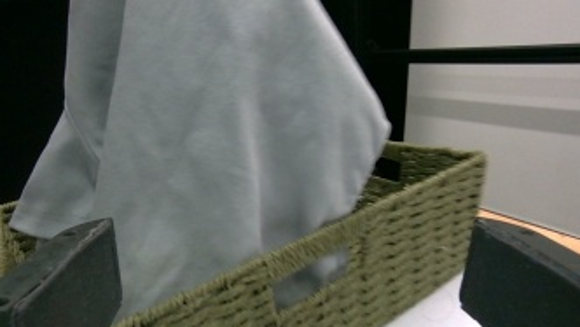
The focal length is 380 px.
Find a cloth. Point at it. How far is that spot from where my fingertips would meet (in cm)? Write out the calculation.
Where the fingertips would meet: at (287, 231), depth ~ 11.2 cm
Cloth: at (215, 144), depth ~ 21.3 cm
Ahead = object depth - fingertip depth = 21.3 - 11.2 = 10.1 cm
Right of the fingertips ~ -3.2 cm
Down from the fingertips ~ -4.3 cm
Total distance = sqrt(ahead**2 + right**2 + down**2) = sqrt(10.1**2 + (-3.2)**2 + (-4.3)**2) = 11.4 cm
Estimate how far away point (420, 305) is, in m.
0.339
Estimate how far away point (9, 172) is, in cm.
74.1
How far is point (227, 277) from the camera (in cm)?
21.8
